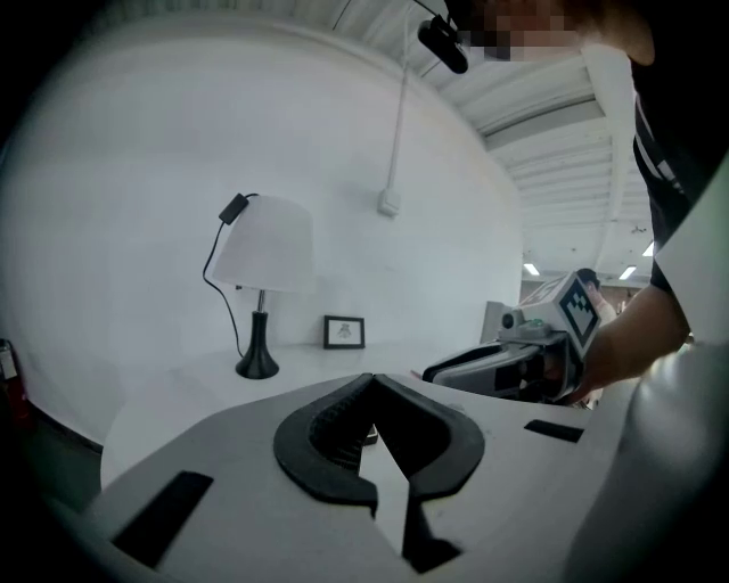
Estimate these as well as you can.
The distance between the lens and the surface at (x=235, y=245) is 24.5cm.
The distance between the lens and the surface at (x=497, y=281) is 122.1cm.
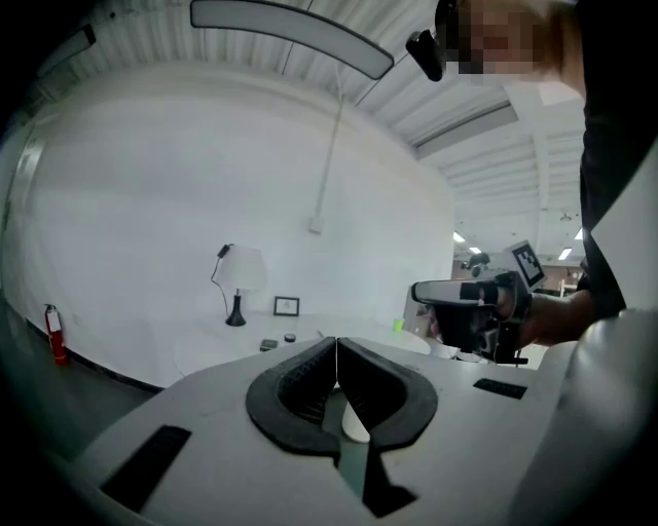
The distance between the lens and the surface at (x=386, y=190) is 123.7cm.
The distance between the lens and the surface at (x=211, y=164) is 69.0cm.
